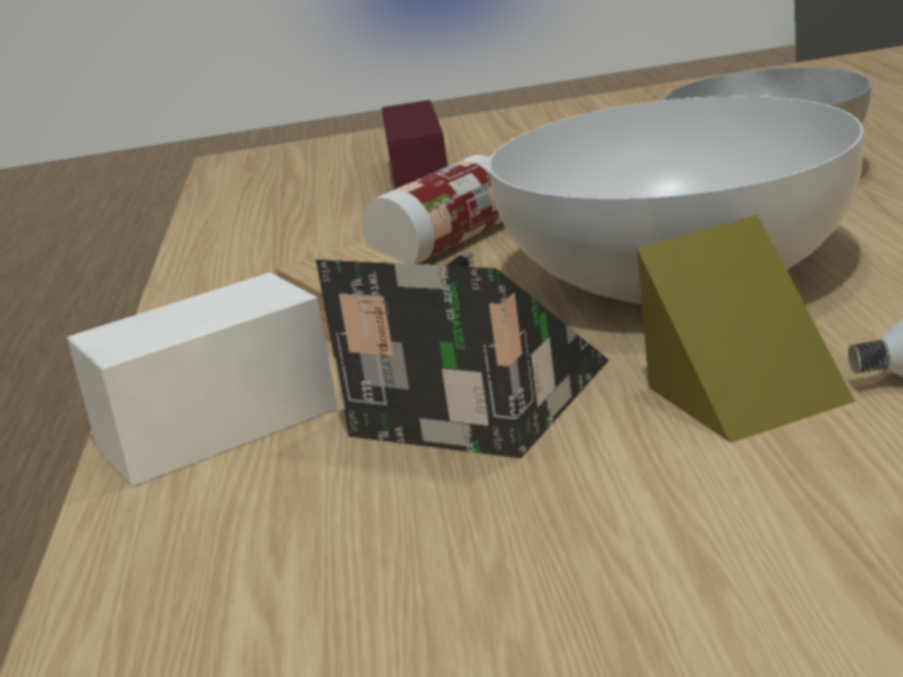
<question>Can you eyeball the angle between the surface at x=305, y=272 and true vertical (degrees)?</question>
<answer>90 deg.</answer>
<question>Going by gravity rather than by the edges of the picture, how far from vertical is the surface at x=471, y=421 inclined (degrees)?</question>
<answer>0 deg.</answer>
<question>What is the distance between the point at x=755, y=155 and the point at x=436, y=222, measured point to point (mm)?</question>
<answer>200mm.</answer>
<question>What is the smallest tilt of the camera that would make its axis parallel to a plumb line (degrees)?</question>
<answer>68 deg.</answer>
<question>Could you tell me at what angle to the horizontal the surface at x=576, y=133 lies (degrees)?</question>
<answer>87 deg.</answer>
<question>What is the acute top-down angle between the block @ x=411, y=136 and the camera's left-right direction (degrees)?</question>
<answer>85 deg.</answer>
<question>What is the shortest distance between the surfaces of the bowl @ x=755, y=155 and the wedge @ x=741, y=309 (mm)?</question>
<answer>17mm.</answer>
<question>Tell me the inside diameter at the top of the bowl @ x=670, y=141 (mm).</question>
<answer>200mm.</answer>
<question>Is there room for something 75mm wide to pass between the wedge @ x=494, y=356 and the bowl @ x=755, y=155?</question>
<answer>No.</answer>
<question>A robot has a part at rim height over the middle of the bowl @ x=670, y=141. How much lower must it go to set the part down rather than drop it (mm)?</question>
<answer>75mm.</answer>
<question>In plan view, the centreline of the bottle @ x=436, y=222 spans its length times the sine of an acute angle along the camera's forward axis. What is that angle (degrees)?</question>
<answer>49 deg.</answer>
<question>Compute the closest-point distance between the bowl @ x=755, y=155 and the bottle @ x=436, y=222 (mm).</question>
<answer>59mm.</answer>
